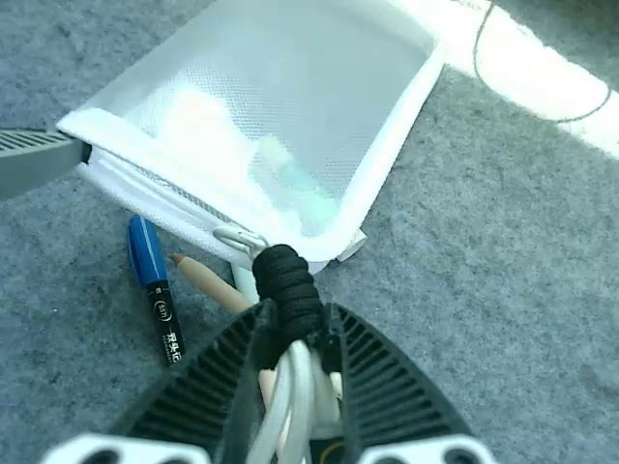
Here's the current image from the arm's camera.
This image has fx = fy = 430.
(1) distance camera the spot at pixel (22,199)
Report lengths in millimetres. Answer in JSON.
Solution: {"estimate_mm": 243}
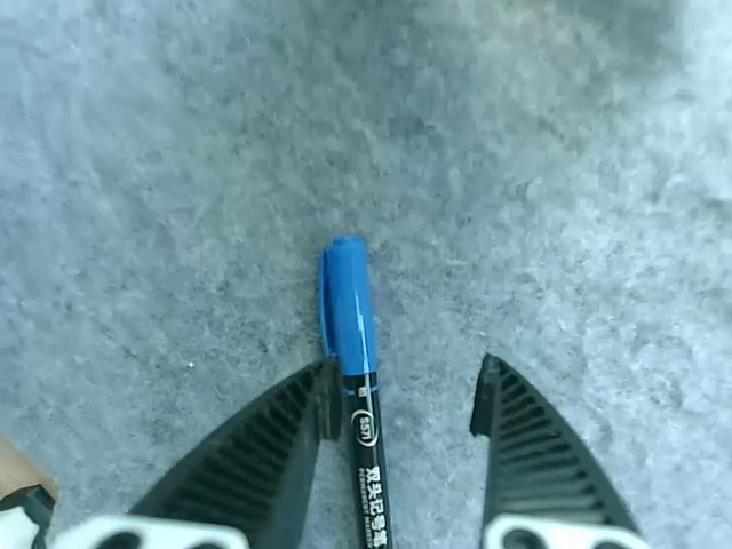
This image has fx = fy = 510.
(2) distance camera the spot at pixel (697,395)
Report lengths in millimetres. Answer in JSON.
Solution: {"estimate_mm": 155}
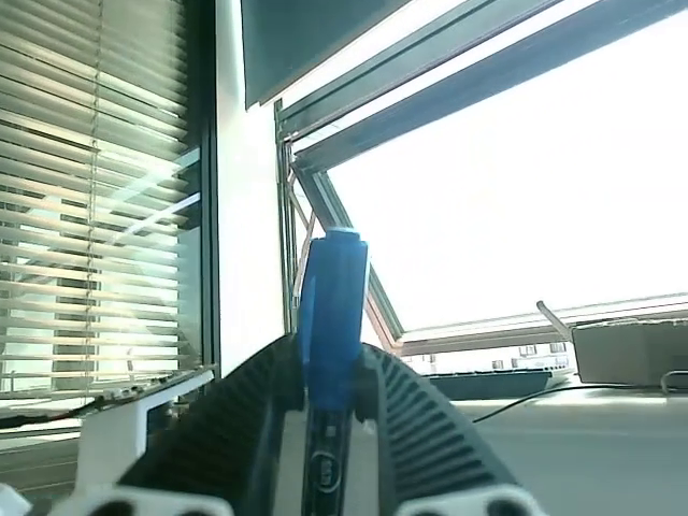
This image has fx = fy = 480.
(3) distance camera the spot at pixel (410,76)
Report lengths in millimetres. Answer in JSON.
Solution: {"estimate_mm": 778}
